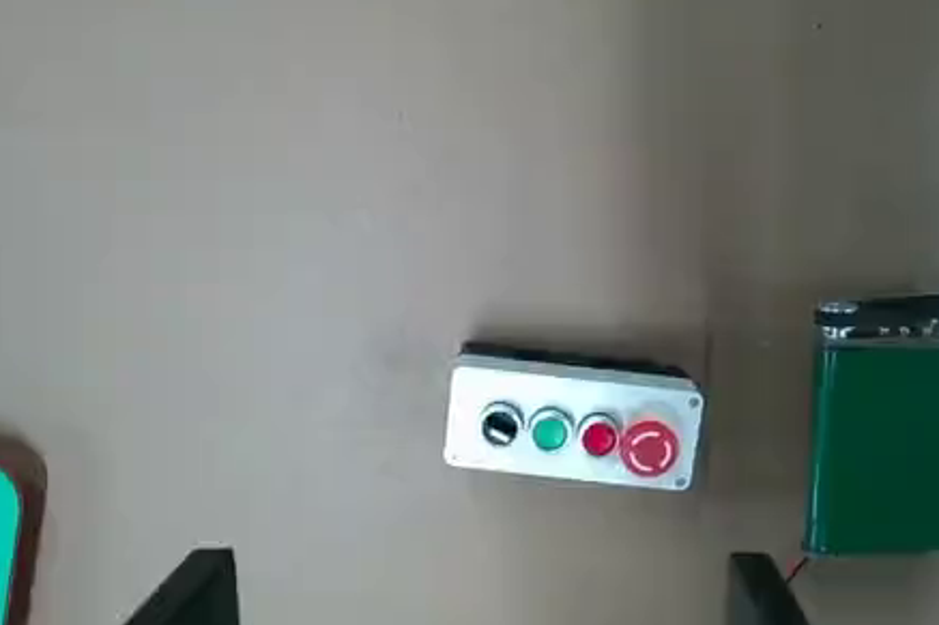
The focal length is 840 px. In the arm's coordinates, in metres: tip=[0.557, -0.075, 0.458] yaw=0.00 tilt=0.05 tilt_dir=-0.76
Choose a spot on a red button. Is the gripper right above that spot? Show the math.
Red button: at (649, 445)
Where the gripper would land: (508, 264)
Offset right in the image ≈ 0.092 m
Offset up in the image ≈ -0.111 m
Image right, in the arm's axes = (cos(yaw), sin(yaw)) = (cos(0.00), sin(0.00)) = (1.000, 0.000)
Image up, in the arm's axes = (-sin(yaw), cos(yaw)) = (0.000, 1.000)
Move = offset right * image right + offset up * image up = 0.092 * (1.000, 0.000) + (-0.111) * (0.000, 1.000) = (0.092, -0.111) m
Target = tip + move = (0.557, -0.075) + (0.092, -0.111) = (0.649, -0.186) m
Length of the move = sqrt(0.092^2 + (-0.111)^2) = 0.144 m
Lined up (within 0.02 m)? 0.144 >= 0.02, so no
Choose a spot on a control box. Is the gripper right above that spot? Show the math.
Control box: at (536, 413)
Where the gripper would land: (508, 264)
Offset right in the image ≈ 0.018 m
Offset up in the image ≈ -0.093 m
Image right, in the arm's axes = (cos(yaw), sin(yaw)) = (cos(0.00), sin(0.00)) = (1.000, 0.000)
Image up, in the arm's axes = (-sin(yaw), cos(yaw)) = (0.000, 1.000)
Move = offset right * image right + offset up * image up = 0.018 * (1.000, 0.000) + (-0.093) * (0.000, 1.000) = (0.018, -0.093) m
Target = tip + move = (0.557, -0.075) + (0.018, -0.093) = (0.575, -0.168) m
Length of the move = sqrt(0.018^2 + (-0.093)^2) = 0.095 m
Lined up (within 0.02 m)? 0.095 >= 0.02, so no
